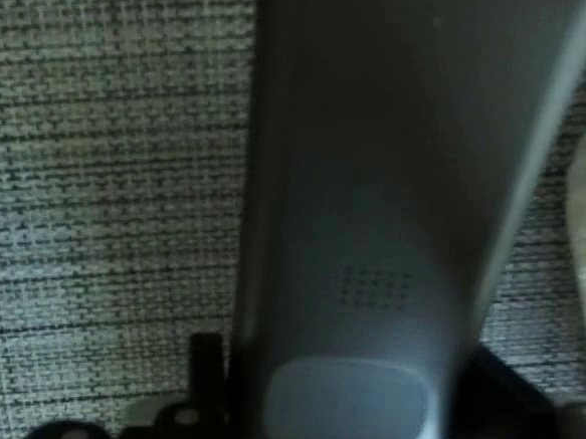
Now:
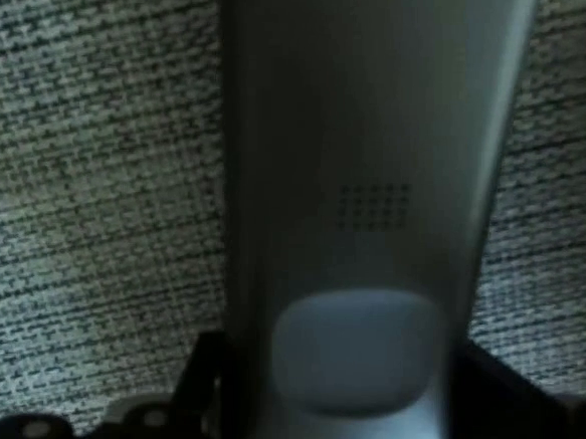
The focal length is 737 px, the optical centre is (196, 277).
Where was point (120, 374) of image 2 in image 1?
[87, 241]
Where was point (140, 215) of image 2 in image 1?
[137, 77]
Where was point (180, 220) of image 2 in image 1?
[175, 89]
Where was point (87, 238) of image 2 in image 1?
[82, 92]
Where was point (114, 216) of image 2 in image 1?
[112, 74]
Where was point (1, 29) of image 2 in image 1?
out of view
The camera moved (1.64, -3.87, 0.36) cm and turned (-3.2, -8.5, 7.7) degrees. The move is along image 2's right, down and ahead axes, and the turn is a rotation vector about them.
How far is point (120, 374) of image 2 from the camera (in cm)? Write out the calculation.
In image 1: (87, 241)
Lens distortion: small
With the camera's turn undone = (87, 241) rotated by (3.2, 8.5, -7.7) degrees = (190, 208)
Parallax in y = 208 − 374 = -166 px
Pixels from centre = 208 − 277 = -69 px
Depth = (focal length × move down − pixels from centre × move ahead) / parallax = (737 × (-3.87) − (-69) × 0.36) / (-166) = (-2852.19 − (-24.84)) / (-166) = -2827.35 / (-166) = 17.0 cm
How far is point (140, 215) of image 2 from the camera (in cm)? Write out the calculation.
In image 1: (137, 77)
Lens distortion: small
With the camera's turn undone = (137, 77) rotated by (3.2, 8.5, -7.7) degrees = (217, 35)
Parallax in y = 35 − 215 = -180 px
Pixels from centre = 35 − 277 = -242 px
Depth = (focal length × move down − pixels from centre × move ahead) / parallax = (737 × (-3.87) − (-242) × 0.36) / (-180) = (-2852.19 − (-87.12)) / (-180) = -2765.07 / (-180) = 15.4 cm
